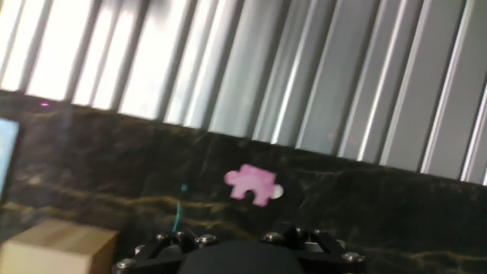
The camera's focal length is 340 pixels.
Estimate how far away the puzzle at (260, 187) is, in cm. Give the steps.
Physical span ≈ 5.3 cm
Edges: (225, 176), (281, 194)
Apparent span = √((281 - 225)² + (194 - 176)²) = 59 px
Depth = focal length × physical span / apparent span = 340 × 5.3 / 59 = 30.5 cm
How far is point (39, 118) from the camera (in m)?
0.299
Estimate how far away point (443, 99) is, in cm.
31.9
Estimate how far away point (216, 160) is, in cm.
30.6
